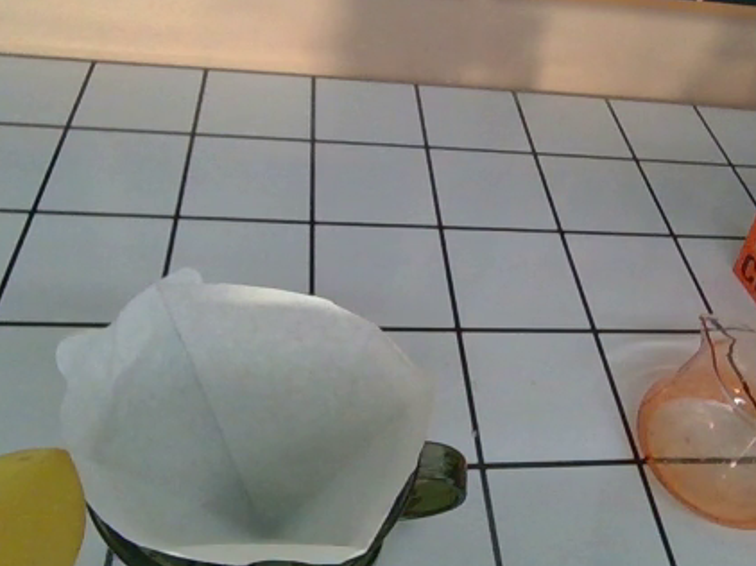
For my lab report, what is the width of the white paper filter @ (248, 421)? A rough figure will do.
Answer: It's about 106 mm across.
